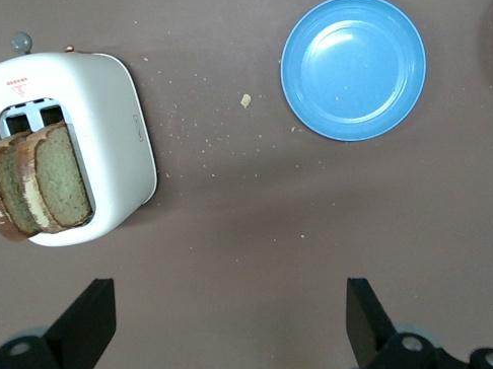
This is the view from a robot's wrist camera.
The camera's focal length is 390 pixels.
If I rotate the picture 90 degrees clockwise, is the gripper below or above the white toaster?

below

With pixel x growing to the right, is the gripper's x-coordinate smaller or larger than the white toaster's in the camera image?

larger

